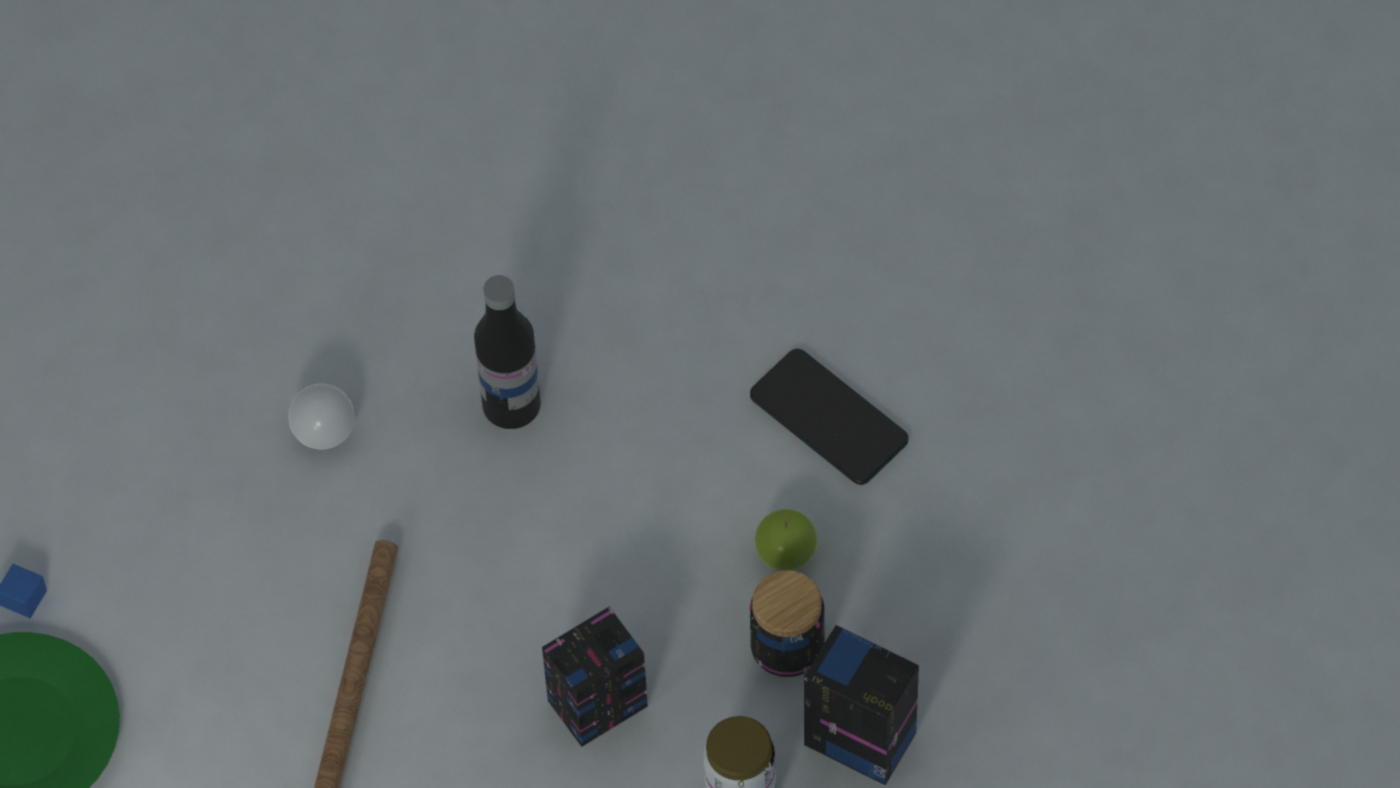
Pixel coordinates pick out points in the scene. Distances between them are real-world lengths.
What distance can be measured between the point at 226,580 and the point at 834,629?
2.099ft

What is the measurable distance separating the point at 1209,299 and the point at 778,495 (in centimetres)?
49.8

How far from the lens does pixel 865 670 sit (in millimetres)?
4710

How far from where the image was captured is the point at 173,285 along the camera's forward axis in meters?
5.114

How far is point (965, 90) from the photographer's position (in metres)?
5.211

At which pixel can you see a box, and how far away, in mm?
(595, 676), 4749 mm

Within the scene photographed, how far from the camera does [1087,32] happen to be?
5.243 metres

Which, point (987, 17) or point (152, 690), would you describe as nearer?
point (152, 690)

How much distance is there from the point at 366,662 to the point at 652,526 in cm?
32.3

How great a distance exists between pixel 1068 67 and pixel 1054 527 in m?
0.550

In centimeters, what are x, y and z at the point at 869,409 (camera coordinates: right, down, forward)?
(17.2, 1.6, 501.5)

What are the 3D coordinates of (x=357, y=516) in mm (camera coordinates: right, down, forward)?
(-345, 123, 4977)

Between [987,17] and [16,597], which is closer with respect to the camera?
[16,597]

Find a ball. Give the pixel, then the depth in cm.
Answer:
[321, 416], 496.2 cm

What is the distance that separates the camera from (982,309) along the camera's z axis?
507.9cm

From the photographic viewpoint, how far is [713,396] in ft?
16.522

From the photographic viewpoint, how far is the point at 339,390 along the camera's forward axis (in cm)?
498.8

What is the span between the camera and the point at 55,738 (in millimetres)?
4858
